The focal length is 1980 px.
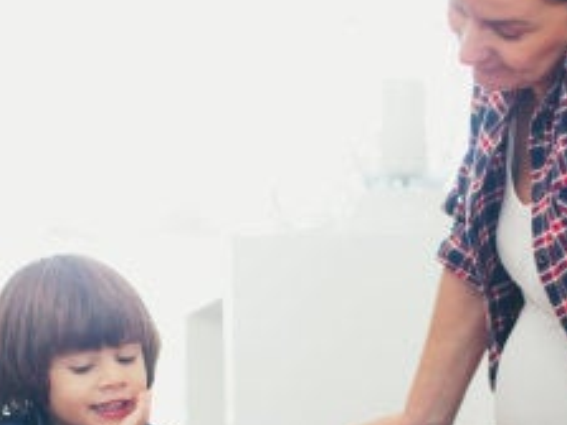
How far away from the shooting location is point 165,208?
7879mm

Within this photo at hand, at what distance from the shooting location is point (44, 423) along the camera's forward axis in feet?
6.96

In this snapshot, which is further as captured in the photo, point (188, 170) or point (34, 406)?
point (188, 170)

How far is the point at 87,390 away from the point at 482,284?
1.40 feet

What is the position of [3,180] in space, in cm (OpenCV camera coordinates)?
(-110, -12, 789)

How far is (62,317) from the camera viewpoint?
2.07 m

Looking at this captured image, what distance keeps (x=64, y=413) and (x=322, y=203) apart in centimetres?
130

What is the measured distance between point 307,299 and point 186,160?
4981 mm

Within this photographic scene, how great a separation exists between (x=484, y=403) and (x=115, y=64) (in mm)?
5116

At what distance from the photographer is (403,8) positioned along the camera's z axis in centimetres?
812

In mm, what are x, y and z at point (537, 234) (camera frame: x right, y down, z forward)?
(233, 20, 1809)

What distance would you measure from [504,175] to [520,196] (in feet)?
0.12

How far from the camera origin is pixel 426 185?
3.19m

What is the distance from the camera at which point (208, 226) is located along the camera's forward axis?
25.9 feet

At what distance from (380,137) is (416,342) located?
41 cm

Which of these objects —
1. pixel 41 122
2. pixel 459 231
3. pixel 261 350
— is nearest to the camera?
pixel 459 231

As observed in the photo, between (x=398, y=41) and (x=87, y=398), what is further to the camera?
(x=398, y=41)

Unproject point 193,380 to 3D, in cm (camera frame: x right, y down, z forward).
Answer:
(-19, 35, 418)

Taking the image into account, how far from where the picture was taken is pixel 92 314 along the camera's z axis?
2.07 metres

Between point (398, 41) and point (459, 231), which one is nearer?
point (459, 231)

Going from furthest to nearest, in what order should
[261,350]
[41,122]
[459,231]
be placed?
1. [41,122]
2. [261,350]
3. [459,231]

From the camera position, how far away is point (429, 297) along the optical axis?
2986mm

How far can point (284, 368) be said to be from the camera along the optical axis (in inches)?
117
